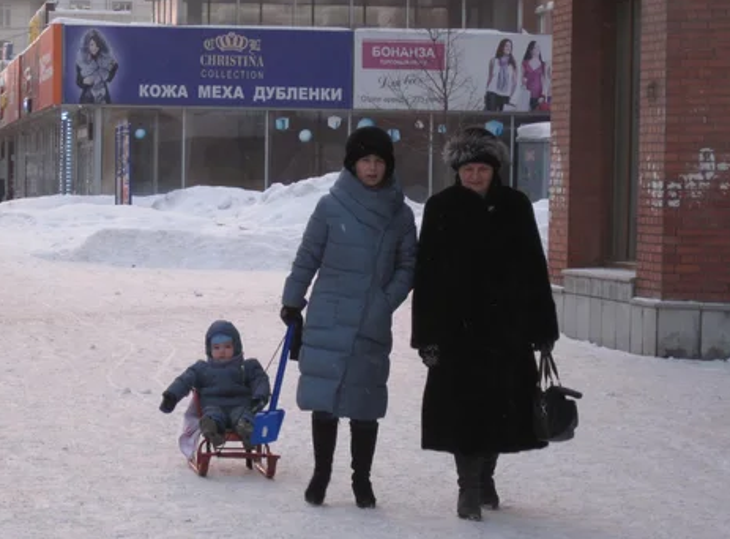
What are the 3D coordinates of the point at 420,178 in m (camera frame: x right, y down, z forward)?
(1.37, -2.25, 47.43)

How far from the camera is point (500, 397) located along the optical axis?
25.1 ft

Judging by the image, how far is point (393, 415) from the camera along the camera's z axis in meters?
11.0

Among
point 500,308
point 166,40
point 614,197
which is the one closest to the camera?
point 500,308

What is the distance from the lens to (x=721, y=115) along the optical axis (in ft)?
46.6

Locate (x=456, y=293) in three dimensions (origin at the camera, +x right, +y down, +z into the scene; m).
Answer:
(0.37, 0.10, 7.65)

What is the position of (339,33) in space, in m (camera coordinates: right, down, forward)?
(-0.62, -5.79, 46.97)

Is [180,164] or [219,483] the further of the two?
[180,164]

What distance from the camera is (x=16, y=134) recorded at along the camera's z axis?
74.9m

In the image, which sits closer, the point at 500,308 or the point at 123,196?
the point at 500,308

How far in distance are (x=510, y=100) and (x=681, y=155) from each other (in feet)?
109

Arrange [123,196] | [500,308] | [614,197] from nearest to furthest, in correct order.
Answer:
[500,308], [614,197], [123,196]

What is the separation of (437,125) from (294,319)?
3984 centimetres

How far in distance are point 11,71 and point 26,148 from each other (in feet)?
15.6

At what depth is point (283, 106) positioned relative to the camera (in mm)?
46633

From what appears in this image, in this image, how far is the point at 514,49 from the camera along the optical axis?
4744 centimetres

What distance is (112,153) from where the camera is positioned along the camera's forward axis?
48.2 metres

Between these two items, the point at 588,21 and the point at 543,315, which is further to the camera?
the point at 588,21

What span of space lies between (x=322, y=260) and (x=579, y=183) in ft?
28.4

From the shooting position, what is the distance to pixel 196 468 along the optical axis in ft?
28.4

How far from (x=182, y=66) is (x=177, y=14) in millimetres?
2271

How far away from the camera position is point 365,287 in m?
7.83

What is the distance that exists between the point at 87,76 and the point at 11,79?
18713 millimetres
